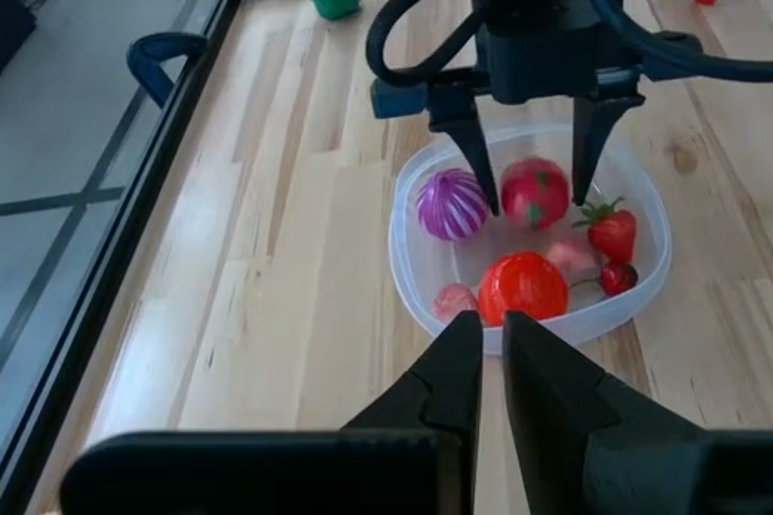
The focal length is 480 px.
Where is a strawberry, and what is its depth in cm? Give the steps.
Position in the image: (612, 224)
Opposite edges: (593, 246), (629, 212)
Span in the image = √((629 − 593)² + (246 − 212)²) = 50 px
True span ≈ 3.2 cm
Distance = focal length × true span ÷ span in the image = 480 × 3.2 ÷ 50 = 30.7 cm
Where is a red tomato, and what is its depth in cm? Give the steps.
Position in the image: (522, 285)
Opposite edges: (480, 293), (564, 281)
Span in the image = √((564 − 480)² + (293 − 281)²) = 85 px
True span ≈ 5.2 cm
Distance = focal length × true span ÷ span in the image = 480 × 5.2 ÷ 85 = 29.4 cm
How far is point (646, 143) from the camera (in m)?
0.385
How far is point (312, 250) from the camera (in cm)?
39.0
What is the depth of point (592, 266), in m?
0.328
